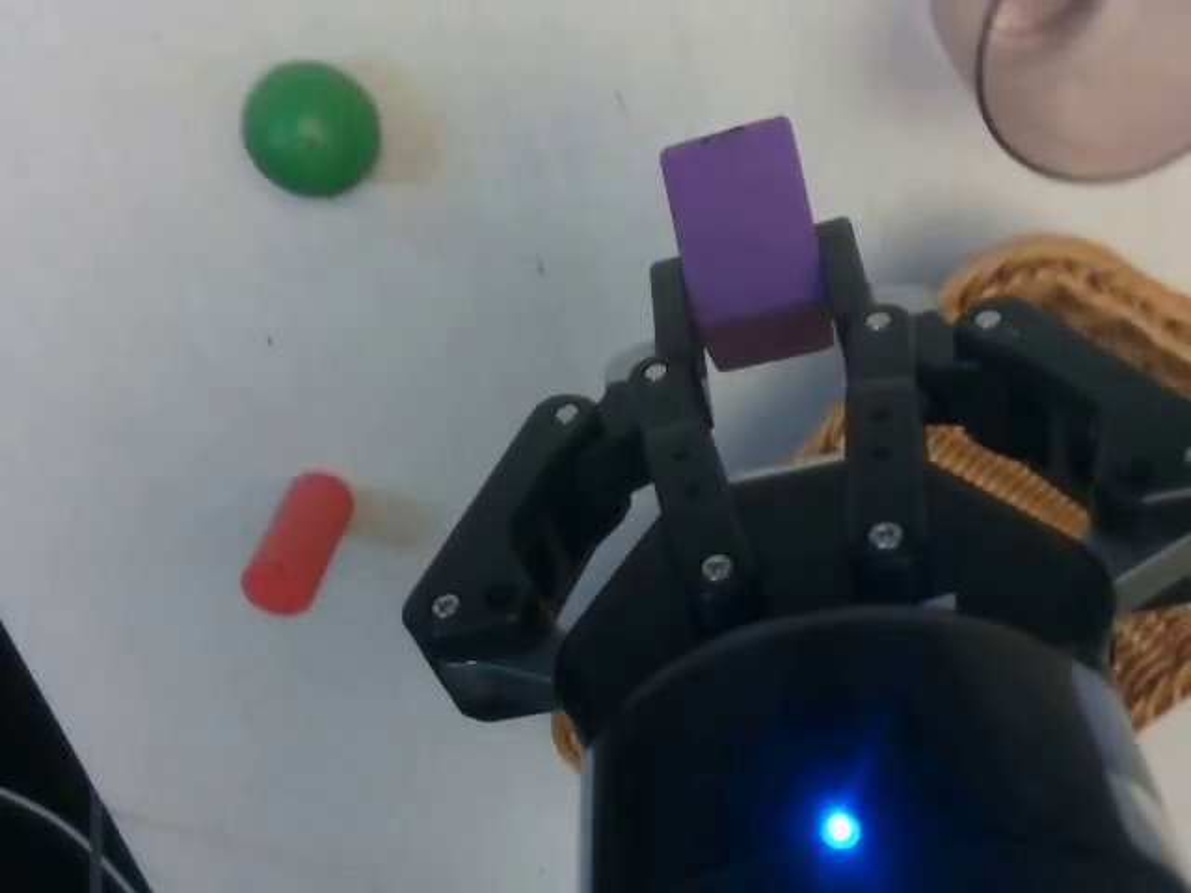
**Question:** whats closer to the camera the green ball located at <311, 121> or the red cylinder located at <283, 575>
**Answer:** Looks like the green ball.

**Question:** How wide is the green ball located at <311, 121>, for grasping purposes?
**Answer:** Best guess: 4.3 cm.

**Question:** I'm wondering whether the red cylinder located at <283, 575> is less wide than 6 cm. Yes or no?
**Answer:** yes

